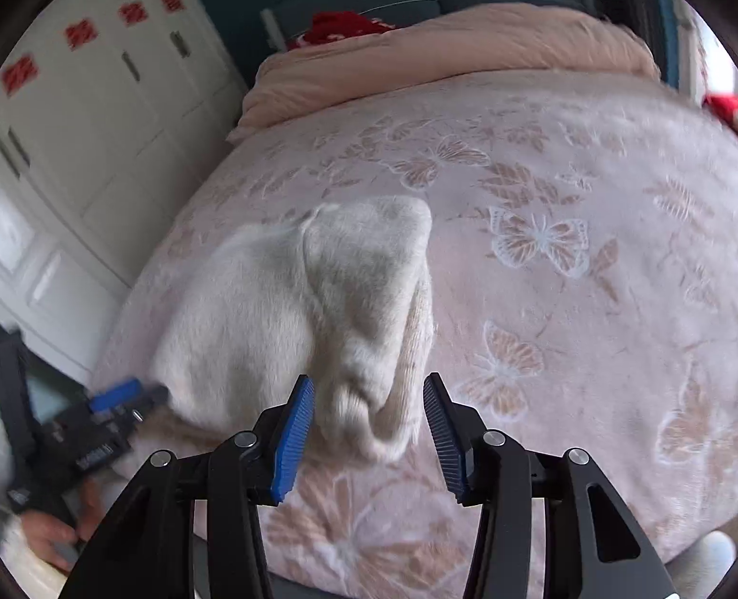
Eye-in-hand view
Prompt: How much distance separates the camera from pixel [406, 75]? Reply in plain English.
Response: Pixel [406, 75] is at a depth of 71.8 centimetres.

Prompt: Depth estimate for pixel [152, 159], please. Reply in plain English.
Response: Relative to the camera, pixel [152, 159] sits at a depth of 104.1 centimetres.

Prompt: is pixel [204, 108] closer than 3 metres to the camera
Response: Yes

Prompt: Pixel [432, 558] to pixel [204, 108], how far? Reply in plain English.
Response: The estimated distance from pixel [204, 108] to pixel [432, 558] is 205.2 centimetres.

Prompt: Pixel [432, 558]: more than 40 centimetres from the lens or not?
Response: No

